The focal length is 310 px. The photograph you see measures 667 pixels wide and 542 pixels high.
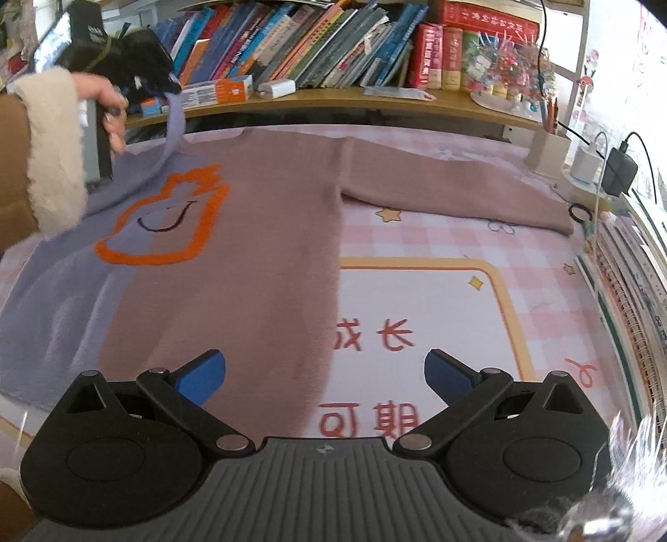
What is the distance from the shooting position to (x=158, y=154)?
1.385 ft

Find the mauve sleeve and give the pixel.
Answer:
(450,188)

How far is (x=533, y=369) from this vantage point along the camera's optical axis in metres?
0.187

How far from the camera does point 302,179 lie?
0.344 meters

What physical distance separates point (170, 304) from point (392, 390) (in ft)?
0.589

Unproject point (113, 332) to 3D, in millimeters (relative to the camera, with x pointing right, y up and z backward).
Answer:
(-171, -45, -211)

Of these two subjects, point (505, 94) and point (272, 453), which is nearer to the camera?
point (272, 453)

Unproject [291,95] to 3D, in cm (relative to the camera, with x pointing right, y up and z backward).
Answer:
(-5.5, 32.6, -48.6)

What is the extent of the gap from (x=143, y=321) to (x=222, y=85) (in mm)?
451

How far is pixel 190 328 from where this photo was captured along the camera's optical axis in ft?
0.705

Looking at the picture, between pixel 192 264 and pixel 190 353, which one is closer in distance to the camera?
pixel 190 353

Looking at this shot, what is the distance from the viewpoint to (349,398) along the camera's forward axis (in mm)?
187

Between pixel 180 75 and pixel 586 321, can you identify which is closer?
pixel 586 321

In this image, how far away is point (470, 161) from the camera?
35.7cm

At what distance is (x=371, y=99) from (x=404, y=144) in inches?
4.64

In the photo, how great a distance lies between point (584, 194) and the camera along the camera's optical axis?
1.016 ft

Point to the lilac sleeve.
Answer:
(173, 125)

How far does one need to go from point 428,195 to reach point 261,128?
1.033 ft

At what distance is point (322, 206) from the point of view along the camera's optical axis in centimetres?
30.3
